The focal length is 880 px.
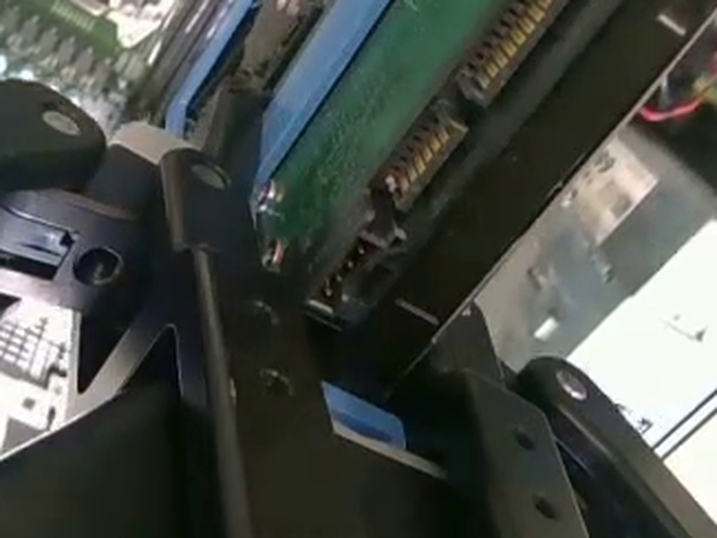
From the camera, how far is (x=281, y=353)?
3.48 inches

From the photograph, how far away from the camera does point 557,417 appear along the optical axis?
0.119 meters

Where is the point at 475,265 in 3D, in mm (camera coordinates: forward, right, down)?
(111, 14, -1)

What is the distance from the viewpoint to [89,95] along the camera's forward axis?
1.452 feet

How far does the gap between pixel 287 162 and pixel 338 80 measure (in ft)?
0.047

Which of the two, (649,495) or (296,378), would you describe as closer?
(296,378)

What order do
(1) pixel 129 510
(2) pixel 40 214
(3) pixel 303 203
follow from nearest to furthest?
(1) pixel 129 510 < (2) pixel 40 214 < (3) pixel 303 203

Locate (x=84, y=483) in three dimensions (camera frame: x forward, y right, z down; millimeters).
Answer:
(73, -23, 18)

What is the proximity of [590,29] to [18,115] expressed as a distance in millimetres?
67

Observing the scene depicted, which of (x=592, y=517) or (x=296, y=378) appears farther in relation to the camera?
(x=592, y=517)

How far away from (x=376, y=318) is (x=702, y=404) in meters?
0.323

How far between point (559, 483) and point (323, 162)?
0.169 ft

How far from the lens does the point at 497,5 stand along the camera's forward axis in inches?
3.97

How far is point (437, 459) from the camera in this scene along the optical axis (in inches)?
4.15

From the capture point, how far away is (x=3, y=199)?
96mm

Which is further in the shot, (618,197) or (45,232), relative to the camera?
(618,197)

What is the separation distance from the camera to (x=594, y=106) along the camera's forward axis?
0.332ft

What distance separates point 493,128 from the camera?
0.103 metres

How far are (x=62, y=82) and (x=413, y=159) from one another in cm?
37.6

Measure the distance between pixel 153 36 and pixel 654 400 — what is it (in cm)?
29.0

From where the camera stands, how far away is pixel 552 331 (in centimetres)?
39.5

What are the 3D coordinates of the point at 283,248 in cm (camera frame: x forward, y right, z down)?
(12.2, -1.1, -0.3)

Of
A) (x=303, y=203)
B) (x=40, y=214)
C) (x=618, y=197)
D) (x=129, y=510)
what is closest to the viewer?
(x=129, y=510)
